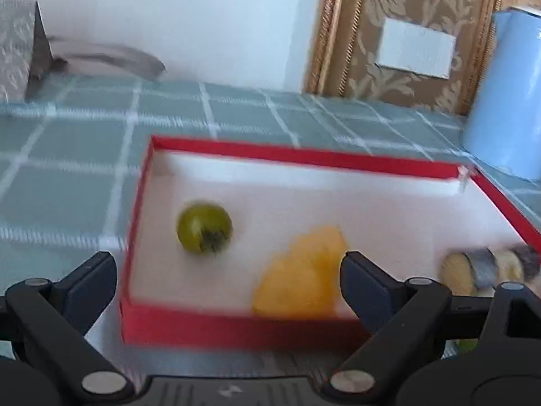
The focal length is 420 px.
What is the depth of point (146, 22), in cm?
72.0
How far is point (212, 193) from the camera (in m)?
0.332
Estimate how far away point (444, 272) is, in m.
0.258
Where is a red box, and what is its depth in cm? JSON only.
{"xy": [156, 292], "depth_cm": 22.5}
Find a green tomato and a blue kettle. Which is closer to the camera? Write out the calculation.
Green tomato: pixel (204, 225), depth ≈ 24.7 cm
Blue kettle: pixel (518, 125), depth ≈ 48.3 cm
Depths: 24.7 < 48.3
Closer to the camera: green tomato
